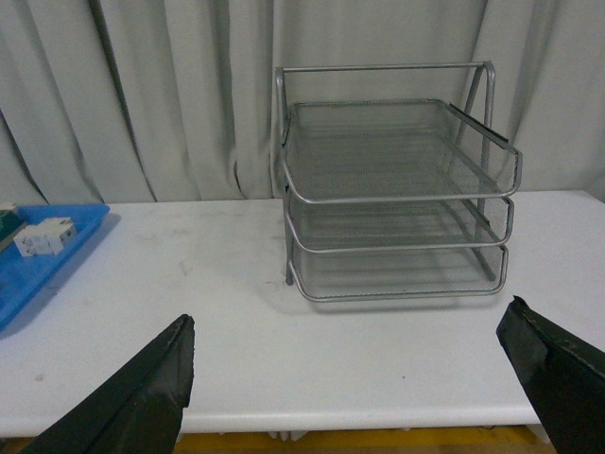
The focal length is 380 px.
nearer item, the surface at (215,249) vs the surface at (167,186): surface at (215,249)
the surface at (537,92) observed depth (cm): 63
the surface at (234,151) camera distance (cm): 71
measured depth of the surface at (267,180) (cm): 74
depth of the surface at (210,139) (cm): 68
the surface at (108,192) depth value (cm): 76
